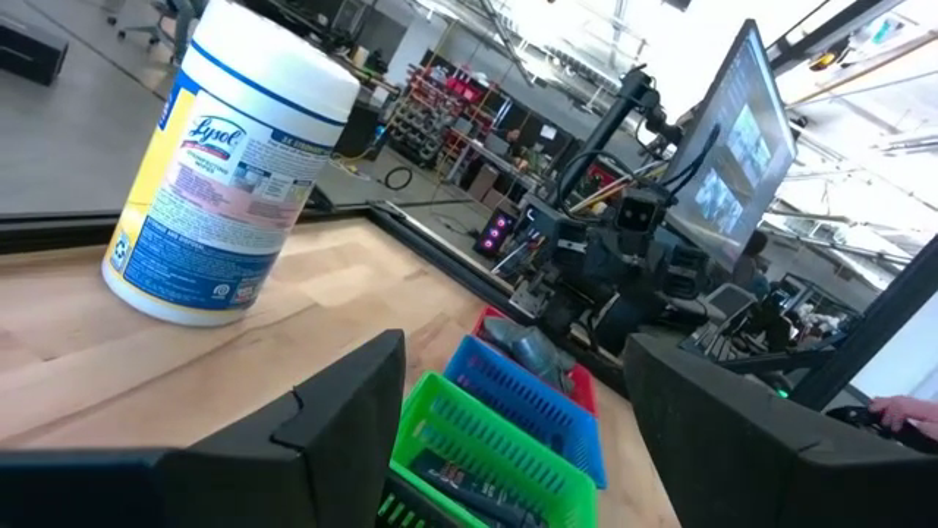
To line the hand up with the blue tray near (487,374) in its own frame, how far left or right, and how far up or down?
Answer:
right 0.1 cm, down 17.0 cm
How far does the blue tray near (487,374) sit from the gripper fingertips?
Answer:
30.8 cm
